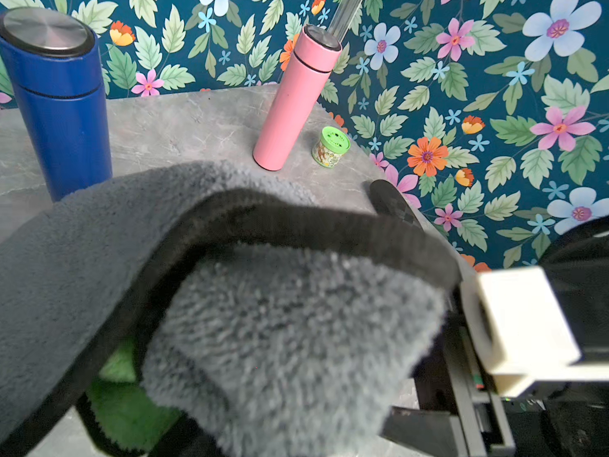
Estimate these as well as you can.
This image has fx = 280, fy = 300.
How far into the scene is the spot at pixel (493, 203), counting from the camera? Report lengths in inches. 25.5in
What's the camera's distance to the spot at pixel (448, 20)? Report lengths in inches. 23.9in
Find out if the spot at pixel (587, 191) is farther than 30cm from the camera yes
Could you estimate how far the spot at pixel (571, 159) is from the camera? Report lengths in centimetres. 56.3cm
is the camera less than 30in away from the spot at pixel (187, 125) yes
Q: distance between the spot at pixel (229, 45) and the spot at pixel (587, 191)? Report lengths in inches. 28.3in
